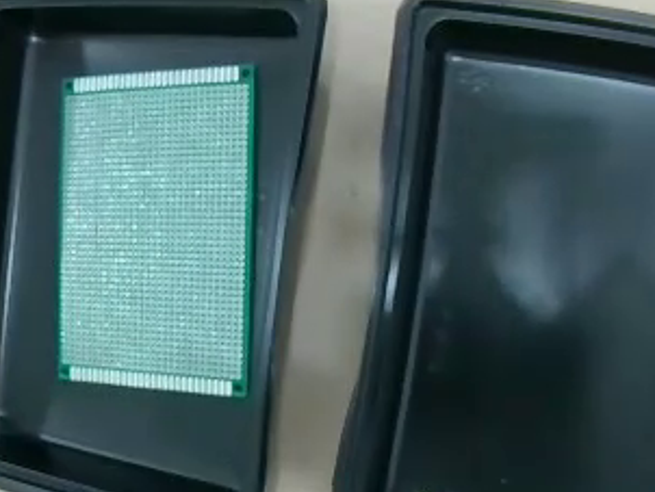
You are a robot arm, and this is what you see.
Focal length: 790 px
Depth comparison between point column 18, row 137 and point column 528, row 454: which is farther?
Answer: Point column 18, row 137
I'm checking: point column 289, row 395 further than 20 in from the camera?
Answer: Nope
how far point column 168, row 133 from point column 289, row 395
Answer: 4.2 in
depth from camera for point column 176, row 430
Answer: 11.2 in
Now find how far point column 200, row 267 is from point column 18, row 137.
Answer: 3.7 in
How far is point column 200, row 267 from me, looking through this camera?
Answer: 11.1 in
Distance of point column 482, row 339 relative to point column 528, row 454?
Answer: 1.7 in
